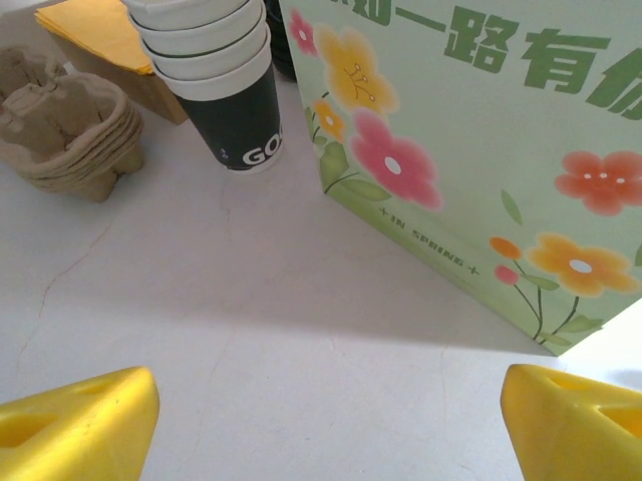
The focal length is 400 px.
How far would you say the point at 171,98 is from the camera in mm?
383

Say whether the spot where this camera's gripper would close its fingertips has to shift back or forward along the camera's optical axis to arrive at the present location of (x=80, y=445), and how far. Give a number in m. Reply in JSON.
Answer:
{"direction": "back", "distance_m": 0.026}

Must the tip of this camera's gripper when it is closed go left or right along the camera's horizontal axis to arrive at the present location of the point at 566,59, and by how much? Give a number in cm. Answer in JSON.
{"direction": "right", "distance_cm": 6.9}

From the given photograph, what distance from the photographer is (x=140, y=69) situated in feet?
1.16

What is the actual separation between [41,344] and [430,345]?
285 millimetres

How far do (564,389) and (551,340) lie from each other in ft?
0.61

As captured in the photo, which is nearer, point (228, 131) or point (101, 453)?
point (101, 453)

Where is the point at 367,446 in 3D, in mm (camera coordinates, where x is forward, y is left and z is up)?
(232, -27, -122)

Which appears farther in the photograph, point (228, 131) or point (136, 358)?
point (228, 131)

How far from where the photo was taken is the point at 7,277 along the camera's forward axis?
13.04 inches

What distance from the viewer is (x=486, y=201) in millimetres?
185

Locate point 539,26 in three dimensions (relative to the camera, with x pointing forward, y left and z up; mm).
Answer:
(111, -62, 61)

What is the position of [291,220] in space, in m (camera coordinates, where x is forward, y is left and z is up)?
(0.324, 0.025, 0.016)

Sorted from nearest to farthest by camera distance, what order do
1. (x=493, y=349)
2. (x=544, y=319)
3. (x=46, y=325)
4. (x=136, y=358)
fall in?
(x=544, y=319) → (x=493, y=349) → (x=136, y=358) → (x=46, y=325)

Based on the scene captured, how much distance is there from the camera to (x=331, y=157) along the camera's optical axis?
28.0 centimetres

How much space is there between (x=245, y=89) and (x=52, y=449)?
0.26 metres

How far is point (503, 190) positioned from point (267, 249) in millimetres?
189

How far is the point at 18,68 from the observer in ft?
1.32

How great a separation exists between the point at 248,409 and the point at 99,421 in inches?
7.64

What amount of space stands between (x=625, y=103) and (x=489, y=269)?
13.3cm

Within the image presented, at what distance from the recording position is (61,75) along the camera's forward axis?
368 millimetres

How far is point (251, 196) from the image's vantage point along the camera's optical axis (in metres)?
0.34

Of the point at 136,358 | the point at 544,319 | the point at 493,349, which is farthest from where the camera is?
the point at 136,358

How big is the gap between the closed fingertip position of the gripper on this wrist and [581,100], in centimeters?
11.1

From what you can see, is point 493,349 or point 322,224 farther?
point 322,224

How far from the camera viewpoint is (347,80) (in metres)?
0.20

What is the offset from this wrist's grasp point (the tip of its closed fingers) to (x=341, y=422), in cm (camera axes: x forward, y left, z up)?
(14.7, -1.1, -7.7)
